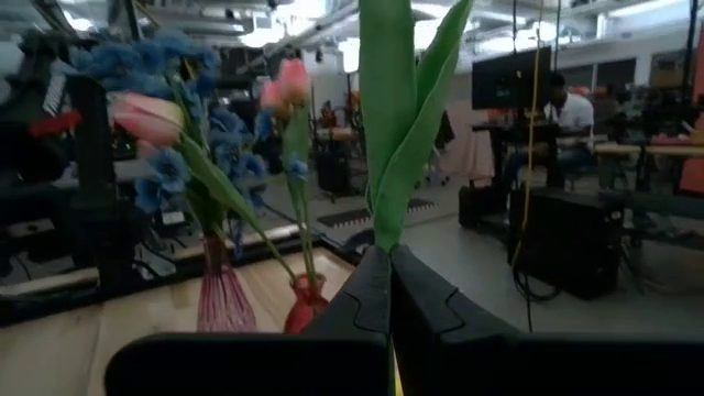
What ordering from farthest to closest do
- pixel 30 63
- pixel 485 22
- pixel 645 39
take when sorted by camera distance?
pixel 485 22 > pixel 645 39 > pixel 30 63

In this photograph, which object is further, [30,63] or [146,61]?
[30,63]

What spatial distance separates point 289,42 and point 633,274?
4.605m

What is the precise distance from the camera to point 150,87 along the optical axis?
0.912 feet

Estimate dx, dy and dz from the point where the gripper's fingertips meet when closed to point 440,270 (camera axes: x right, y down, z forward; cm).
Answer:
(57.4, 46.5, 232.3)

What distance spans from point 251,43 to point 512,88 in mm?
3629

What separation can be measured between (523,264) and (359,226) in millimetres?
1563

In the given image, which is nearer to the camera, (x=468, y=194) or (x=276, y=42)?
(x=468, y=194)

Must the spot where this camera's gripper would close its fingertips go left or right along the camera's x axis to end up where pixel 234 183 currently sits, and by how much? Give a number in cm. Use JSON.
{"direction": "left", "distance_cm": 11.9}

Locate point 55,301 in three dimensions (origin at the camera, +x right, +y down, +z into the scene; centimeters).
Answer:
(-44.2, 15.2, 52.0)

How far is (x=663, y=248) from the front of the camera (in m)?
2.521

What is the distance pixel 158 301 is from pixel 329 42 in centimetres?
501.4

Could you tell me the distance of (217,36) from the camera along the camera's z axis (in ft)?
15.385

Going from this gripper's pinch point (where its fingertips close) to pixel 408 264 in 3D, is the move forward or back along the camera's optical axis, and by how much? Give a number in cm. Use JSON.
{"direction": "back", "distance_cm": 2.1}

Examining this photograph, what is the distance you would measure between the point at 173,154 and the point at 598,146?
2.621m

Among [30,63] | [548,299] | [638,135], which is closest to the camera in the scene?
[30,63]

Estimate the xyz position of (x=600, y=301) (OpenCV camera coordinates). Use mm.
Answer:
(1328, 557, 1911)

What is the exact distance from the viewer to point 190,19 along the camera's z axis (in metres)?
4.568

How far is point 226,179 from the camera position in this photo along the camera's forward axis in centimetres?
30.1

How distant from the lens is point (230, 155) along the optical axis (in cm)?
31.6

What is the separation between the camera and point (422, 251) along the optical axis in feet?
8.992

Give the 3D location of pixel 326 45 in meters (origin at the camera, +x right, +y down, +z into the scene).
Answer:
(-0.405, -2.154, 4.981)

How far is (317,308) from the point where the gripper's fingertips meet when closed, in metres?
0.263

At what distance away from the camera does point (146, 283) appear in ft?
1.898

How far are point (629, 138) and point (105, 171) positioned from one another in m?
2.769

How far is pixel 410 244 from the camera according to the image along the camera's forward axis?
2902mm

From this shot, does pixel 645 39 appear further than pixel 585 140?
Yes
